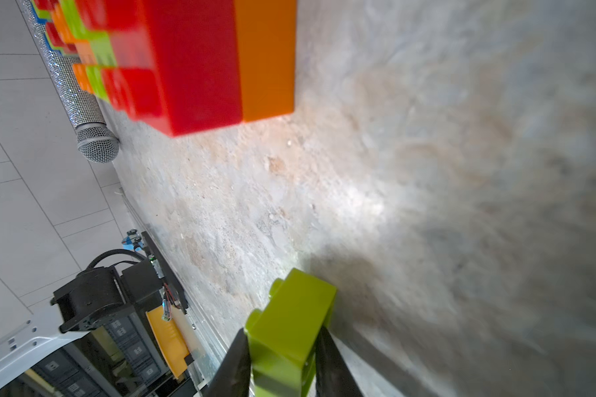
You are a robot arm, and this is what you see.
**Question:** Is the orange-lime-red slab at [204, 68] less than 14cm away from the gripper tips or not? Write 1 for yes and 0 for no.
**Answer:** 1

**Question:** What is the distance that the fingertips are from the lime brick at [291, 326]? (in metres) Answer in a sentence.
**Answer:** The distance separating the lime brick at [291, 326] from the fingertips is 0.02m.

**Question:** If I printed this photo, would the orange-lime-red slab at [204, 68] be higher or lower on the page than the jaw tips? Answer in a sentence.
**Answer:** The orange-lime-red slab at [204, 68] is higher in the photo.

